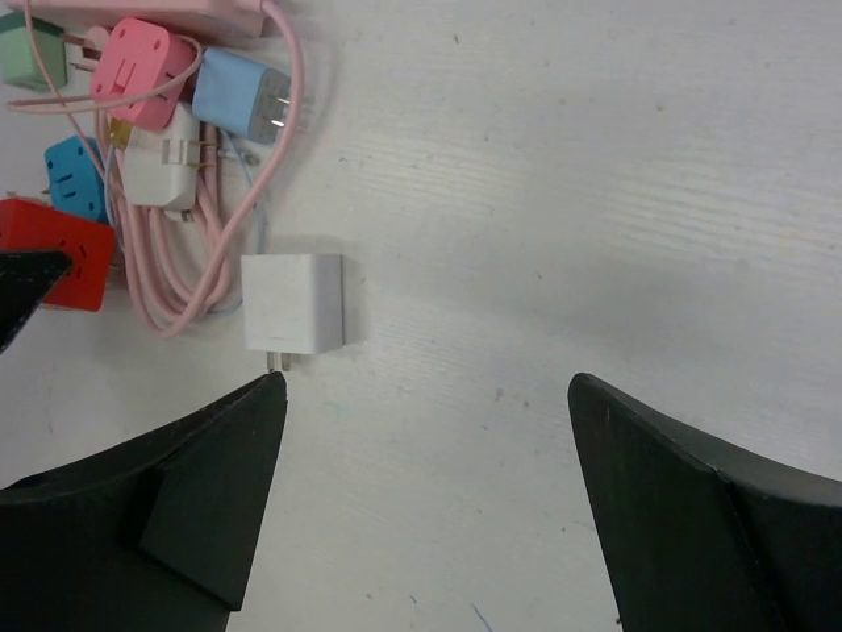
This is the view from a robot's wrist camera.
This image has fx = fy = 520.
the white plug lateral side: Left
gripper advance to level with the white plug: 10.9cm
